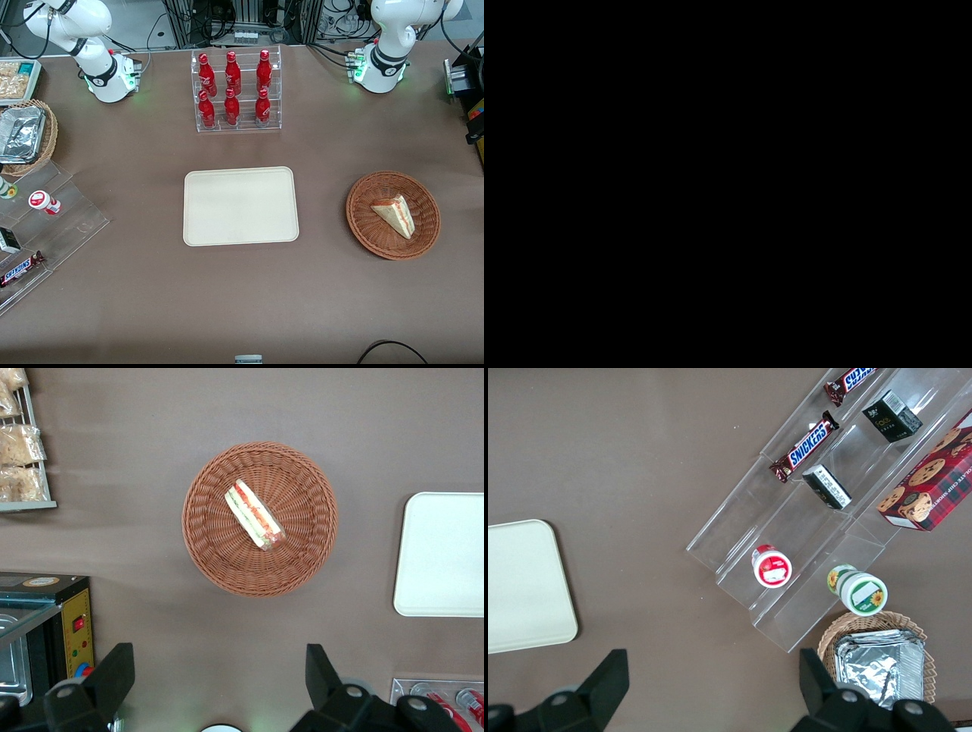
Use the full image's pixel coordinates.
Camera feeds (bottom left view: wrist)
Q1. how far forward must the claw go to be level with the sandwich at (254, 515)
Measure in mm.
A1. 356

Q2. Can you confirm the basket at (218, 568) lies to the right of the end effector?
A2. No.

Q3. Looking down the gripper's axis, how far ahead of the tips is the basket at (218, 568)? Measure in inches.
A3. 17.1

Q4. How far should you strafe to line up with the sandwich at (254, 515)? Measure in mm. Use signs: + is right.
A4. 31

